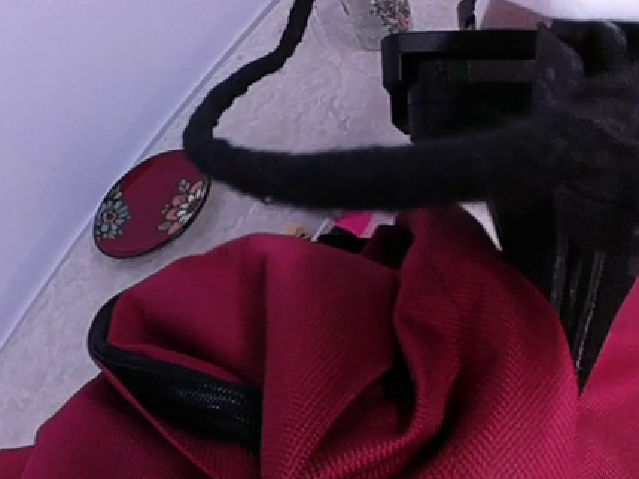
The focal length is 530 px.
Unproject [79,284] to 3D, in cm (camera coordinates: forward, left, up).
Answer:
(56.4, 27.7, -5.2)

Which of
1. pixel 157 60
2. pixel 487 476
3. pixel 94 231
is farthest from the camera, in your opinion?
pixel 157 60

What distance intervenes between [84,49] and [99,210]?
0.688 feet

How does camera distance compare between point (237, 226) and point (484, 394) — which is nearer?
point (484, 394)

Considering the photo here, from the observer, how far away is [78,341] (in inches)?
20.14

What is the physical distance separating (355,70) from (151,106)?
0.950 ft

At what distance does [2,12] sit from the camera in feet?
1.605

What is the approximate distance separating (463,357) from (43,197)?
0.614 meters

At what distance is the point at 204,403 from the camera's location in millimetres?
103

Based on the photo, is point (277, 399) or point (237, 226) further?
point (237, 226)

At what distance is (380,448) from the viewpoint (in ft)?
0.304

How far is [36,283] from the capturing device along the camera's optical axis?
0.597 meters

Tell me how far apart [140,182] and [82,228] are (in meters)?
0.104

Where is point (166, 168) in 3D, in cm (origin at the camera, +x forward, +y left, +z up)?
(61.9, 18.6, 8.7)

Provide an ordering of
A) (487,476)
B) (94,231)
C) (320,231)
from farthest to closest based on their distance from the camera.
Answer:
1. (94,231)
2. (320,231)
3. (487,476)

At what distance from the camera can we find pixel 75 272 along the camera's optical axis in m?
0.582

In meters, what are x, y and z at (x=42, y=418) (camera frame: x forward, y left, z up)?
(0.464, 0.281, -0.184)

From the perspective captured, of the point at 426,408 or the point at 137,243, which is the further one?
the point at 137,243

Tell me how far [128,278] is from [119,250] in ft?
0.131

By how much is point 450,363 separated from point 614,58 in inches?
2.66

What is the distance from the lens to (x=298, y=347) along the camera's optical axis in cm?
10.6

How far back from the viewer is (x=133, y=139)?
0.686 meters

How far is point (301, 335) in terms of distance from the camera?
108 millimetres
